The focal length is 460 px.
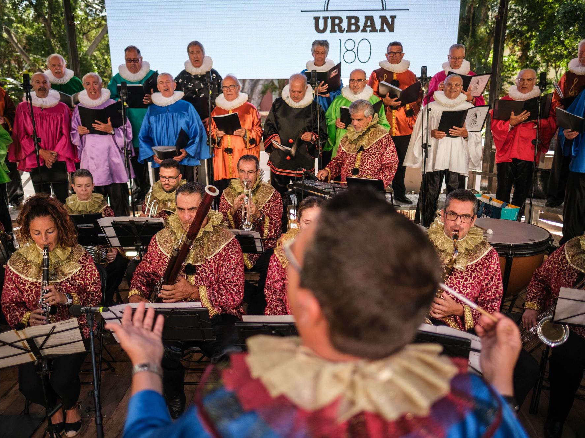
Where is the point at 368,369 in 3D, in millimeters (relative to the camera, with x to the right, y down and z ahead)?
(160, 319, 974)

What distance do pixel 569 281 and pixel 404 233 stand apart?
122 inches

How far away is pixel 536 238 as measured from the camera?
4.47 meters

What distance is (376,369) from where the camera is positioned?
0.97 metres

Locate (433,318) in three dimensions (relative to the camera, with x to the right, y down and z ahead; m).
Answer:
(1.04, 0.74, 3.41)

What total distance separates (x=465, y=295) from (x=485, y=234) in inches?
20.8

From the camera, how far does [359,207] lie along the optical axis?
38.4 inches

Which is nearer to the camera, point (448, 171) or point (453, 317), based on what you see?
point (453, 317)

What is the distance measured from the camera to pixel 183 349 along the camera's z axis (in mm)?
3475

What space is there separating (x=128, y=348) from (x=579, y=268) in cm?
329

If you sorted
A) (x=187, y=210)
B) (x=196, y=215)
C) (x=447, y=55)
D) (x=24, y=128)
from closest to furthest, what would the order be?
(x=196, y=215) → (x=187, y=210) → (x=24, y=128) → (x=447, y=55)

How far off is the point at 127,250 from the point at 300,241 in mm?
5672

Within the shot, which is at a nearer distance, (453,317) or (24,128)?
(453,317)

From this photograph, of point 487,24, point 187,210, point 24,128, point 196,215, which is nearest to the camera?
point 196,215

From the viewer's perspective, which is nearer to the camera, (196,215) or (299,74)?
(196,215)

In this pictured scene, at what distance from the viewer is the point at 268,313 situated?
3.43 meters

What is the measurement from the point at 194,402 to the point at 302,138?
6.12m

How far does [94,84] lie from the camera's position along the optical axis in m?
6.79

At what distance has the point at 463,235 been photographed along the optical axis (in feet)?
11.4

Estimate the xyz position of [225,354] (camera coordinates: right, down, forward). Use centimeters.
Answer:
(-44, 90, 303)

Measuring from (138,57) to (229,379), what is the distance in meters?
7.63

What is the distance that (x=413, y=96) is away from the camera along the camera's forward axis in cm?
688

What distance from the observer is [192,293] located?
354cm
